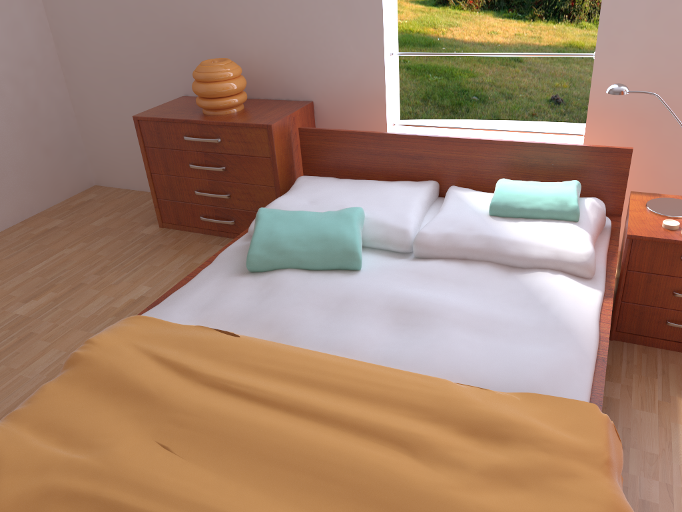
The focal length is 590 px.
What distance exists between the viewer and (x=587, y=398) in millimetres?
1453

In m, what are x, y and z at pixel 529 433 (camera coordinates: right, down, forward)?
(0.41, 0.39, 1.29)

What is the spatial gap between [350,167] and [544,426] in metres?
1.69

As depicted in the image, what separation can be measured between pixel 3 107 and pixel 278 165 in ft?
5.62

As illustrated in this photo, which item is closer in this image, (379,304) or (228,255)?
(379,304)

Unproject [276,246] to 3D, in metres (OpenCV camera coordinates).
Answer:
(-0.23, -0.03, 2.07)

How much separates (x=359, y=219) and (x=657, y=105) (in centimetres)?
128

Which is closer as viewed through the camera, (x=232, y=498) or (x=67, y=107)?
(x=232, y=498)

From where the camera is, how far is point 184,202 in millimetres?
3096

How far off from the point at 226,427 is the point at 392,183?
143 cm

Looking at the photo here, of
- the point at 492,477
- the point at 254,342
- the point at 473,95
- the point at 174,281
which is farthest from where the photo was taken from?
the point at 473,95

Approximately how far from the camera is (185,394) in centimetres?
151

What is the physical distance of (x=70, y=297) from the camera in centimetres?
265

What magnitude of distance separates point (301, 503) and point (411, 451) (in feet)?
0.86

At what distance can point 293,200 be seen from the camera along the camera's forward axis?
243 centimetres

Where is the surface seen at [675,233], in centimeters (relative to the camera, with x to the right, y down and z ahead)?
(107, -7, 189)

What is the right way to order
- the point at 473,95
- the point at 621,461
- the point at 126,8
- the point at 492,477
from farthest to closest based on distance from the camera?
the point at 473,95 > the point at 126,8 > the point at 621,461 > the point at 492,477

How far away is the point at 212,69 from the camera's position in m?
2.76

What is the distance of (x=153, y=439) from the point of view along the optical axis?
141 centimetres

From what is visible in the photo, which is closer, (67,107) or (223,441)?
(223,441)

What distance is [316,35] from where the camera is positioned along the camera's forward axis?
2796mm

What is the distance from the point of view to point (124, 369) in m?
1.61

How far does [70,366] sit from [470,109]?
3.83 meters
